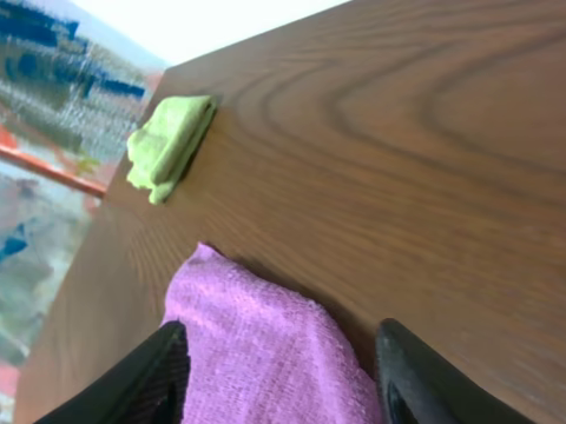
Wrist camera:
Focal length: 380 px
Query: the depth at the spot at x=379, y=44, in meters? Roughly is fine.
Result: 0.27 m
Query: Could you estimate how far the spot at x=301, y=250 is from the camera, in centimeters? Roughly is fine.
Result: 25 cm
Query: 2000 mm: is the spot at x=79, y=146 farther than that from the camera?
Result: No
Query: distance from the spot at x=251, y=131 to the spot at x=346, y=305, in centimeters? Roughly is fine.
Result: 23 cm
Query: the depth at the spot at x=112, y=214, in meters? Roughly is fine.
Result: 0.74 m
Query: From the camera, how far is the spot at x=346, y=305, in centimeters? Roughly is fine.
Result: 21 cm
